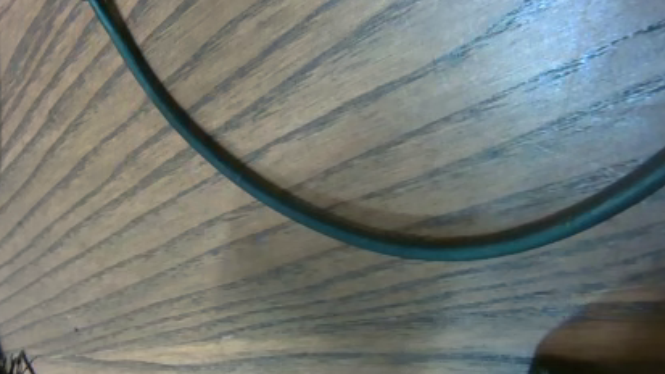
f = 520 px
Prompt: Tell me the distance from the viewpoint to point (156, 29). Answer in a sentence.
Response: It's about 125 mm away.

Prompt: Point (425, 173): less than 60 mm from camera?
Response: No

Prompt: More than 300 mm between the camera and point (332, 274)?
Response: No

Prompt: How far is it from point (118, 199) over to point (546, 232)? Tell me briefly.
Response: Best guess: 117 mm.

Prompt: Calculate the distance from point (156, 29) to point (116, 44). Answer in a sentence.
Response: It's about 15 mm.

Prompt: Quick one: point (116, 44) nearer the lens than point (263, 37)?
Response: No

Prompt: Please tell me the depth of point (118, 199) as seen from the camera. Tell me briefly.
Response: Roughly 151 mm.

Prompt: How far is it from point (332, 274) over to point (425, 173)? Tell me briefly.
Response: Around 33 mm, point to point.

